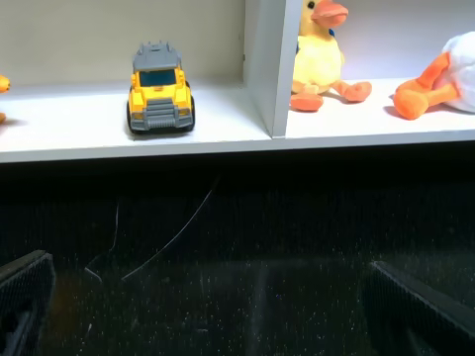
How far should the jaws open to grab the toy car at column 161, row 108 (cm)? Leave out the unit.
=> 5.2
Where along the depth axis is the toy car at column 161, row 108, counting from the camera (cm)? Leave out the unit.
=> 27.4
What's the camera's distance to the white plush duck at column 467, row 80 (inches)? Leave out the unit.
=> 11.7
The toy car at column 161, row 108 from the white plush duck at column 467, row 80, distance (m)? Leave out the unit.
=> 0.287
